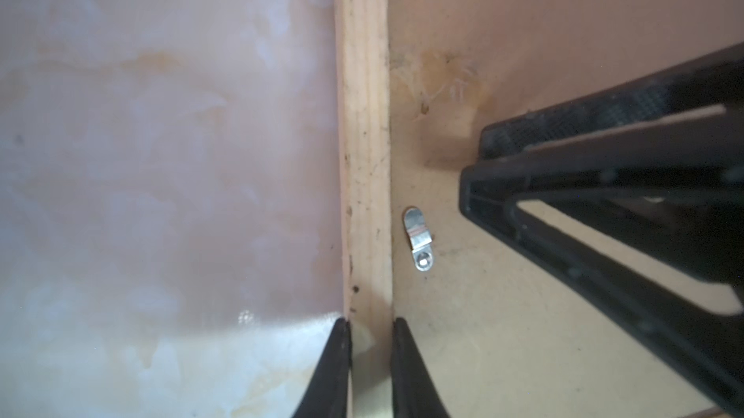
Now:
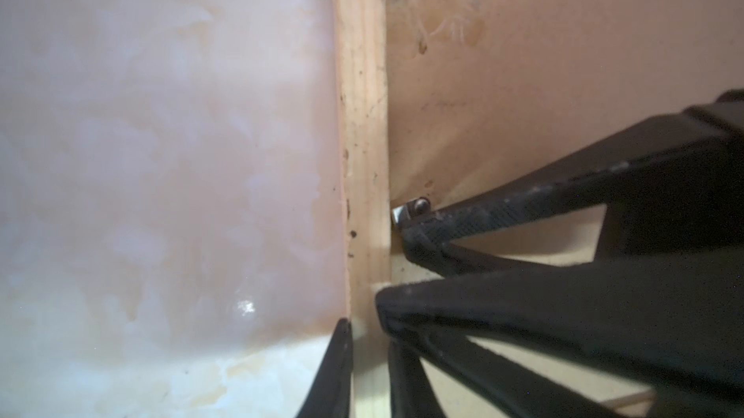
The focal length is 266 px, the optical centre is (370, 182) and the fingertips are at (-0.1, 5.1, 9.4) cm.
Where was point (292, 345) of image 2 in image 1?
[291, 389]
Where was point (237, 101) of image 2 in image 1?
[247, 174]
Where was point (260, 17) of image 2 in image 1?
[269, 101]
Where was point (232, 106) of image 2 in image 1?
[243, 179]
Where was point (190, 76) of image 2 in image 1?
[206, 154]
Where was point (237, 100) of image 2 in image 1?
[247, 173]
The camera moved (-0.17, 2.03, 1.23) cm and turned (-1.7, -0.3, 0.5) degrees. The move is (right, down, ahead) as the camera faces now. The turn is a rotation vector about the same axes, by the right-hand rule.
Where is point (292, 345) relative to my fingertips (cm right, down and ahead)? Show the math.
Match in image 1: (291, 389)
Lens distortion: small, but non-square pixels can throw off triangulation
Depth ≈ 10.7 cm
Right of the camera ≈ -3.1 cm
Down from the camera ≈ 6.2 cm
From the fingertips = (right, down, depth) − fingertips = (-3.1, 6.2, 10.7) − (-0.1, 5.1, 9.4) = (-3.0, 1.1, 1.3) cm
If I closed now, would that point be between the fingertips? maybe
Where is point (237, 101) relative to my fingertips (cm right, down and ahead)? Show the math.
Match in image 1: (247, 174)
Lens distortion: small
Corrected for the turn = (247, 174) rotated by (1.7, 0.3, -0.5) degrees = (248, 167)
Shift in y = 167 − 101 = 66 px
Pixels from centre = 167 − 182 = -15 px
Depth = (focal length × move down − pixels from centre × move ahead) / shift = (266 × 2.03 − (-15) × 1.23) / 66 = (539.98 − (-18.45)) / 66 = 558.43 / 66 = 8.5 cm
Right of the camera ≈ -4.2 cm
Down from the camera ≈ -2.4 cm
From the fingertips = (right, down, depth) − fingertips = (-4.2, -2.4, 8.5) − (-0.1, 5.1, 9.4) = (-4.1, -7.5, -0.9) cm
If I closed now, would that point be between the fingertips? no
